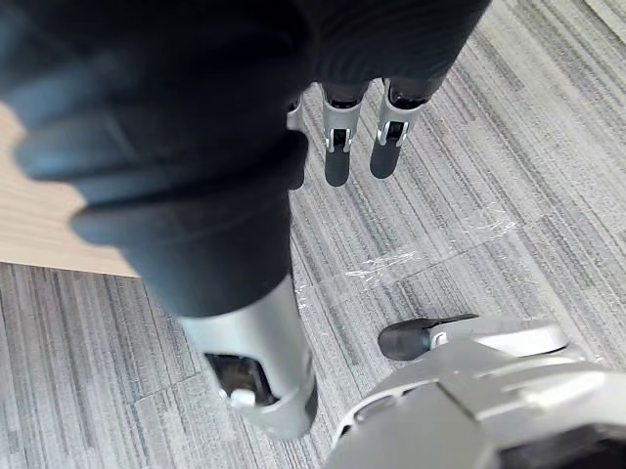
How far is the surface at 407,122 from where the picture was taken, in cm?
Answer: The depth is 14.4 cm.
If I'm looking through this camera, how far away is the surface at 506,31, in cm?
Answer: I'd estimate 58.2 cm.
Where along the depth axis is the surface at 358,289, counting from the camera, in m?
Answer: 0.574 m, roughly.
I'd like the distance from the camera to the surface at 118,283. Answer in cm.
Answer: That's 74.7 cm.
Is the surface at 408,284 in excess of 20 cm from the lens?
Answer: yes
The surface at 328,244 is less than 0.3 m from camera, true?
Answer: no
